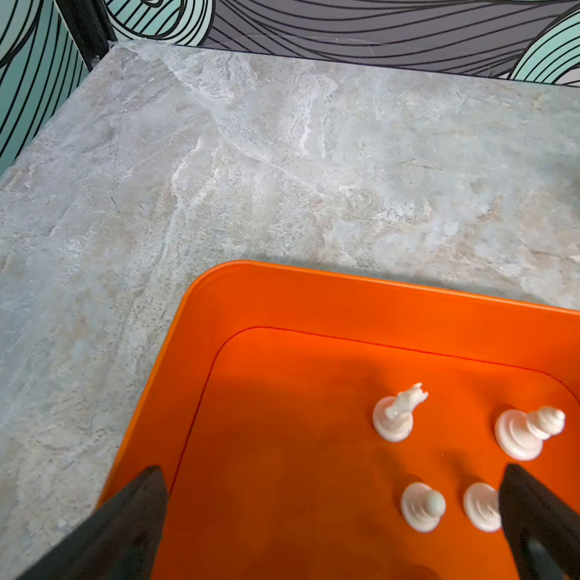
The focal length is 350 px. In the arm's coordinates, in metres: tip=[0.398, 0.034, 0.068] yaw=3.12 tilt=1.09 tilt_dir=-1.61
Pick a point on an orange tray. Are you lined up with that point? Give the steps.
Orange tray: pixel (286, 348)
Spot straight below the gripper: (324, 503)
Error right in the image ≈ -0.019 m
Error up in the image ≈ 0.065 m
Image right, in the arm's axes = (cos(yaw), sin(yaw)) = (cos(3.12), sin(3.12)) = (-1.000, 0.022)
Image up, in the arm's axes = (-sin(yaw), cos(yaw)) = (-0.022, -1.000)
Move = error right × image right + error up × image up = -0.019 × (-1.000, 0.022) + 0.065 × (-0.022, -1.000) = (0.018, -0.065) m
Target = tip + move = (0.398, 0.034) + (0.018, -0.065) = (0.416, -0.031) m
Distance to move = √(0.018² + (-0.065)²) = 0.067 m
Lined up (within 0.02 m)? 0.067 ≥ 0.02, so no
